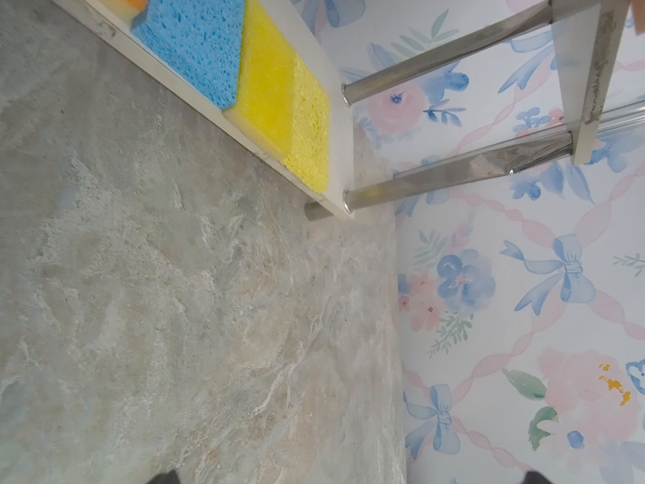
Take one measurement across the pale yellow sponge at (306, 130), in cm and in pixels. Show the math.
Actual span ~ 12.5 cm
Edge pixels: (305, 184), (308, 69)
Span in the image = sqrt((308 - 305)**2 + (184 - 69)**2) = 115 px
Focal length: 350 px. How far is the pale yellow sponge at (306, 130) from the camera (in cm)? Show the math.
Distance = focal length * actual span / span in the image = 350 * 12.5 / 115 = 38.0 cm
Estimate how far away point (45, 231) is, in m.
0.230
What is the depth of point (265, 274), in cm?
42.0
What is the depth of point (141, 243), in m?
0.287
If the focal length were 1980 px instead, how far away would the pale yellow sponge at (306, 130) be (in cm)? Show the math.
Distance = focal length * actual span / span in the image = 1980 * 12.5 / 115 = 215.2 cm
